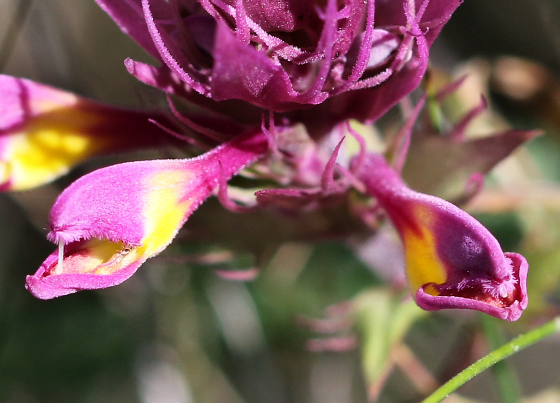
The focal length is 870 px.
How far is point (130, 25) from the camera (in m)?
0.072
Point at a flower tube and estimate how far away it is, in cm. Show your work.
Location: (130, 216)
Opposite edges: (25, 283), (259, 131)
Size in pixels = √((259 - 25)² + (283 - 131)²) = 279 px
True size ≈ 2.1 cm
Depth = focal length × true size / size in pixels = 870 × 2.1 / 279 = 6.5 cm
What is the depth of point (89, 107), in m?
0.082
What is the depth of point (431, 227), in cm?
6.7
